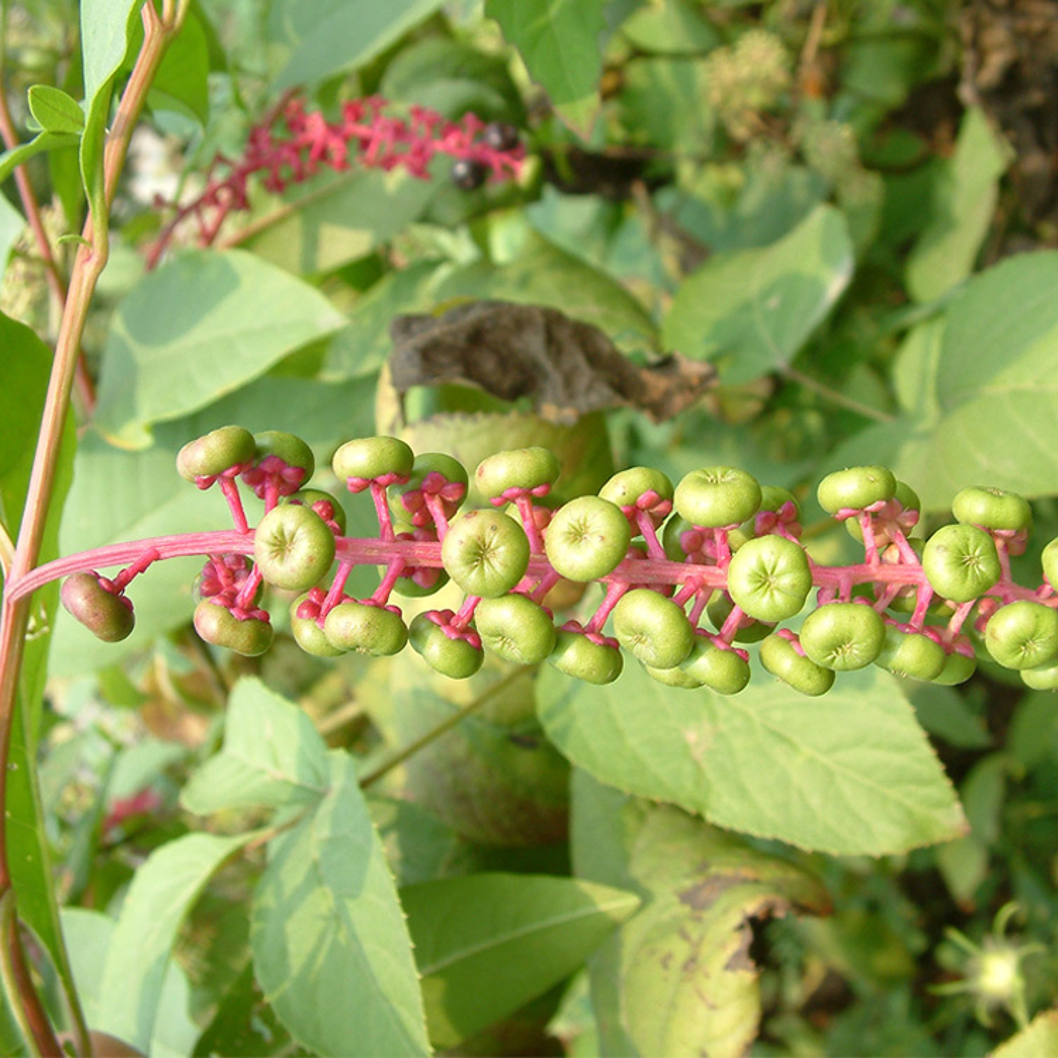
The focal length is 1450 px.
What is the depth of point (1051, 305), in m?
0.204
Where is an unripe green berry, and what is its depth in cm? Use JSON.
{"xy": [587, 538], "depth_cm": 13.4}
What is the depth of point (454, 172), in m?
0.252
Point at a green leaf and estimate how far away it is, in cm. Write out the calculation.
Location: (766, 759)
Edge pixels: (538, 708), (957, 801)
Span in the image = √((957 − 538)² + (801 − 708)²) = 429 px
Physical span ≈ 5.6 cm
Depth = focal length × physical span / span in the image = 1450 × 5.6 / 429 = 18.9 cm
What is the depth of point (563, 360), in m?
0.209
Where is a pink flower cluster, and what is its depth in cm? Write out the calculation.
Location: (339, 153)
Edge pixels: (158, 203), (514, 130)
Span in the image = √((514 − 158)² + (203 − 130)²) = 363 px
Physical span ≈ 5.9 cm
Depth = focal length × physical span / span in the image = 1450 × 5.9 / 363 = 23.6 cm
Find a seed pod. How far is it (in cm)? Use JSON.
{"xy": [769, 579], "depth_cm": 13.4}
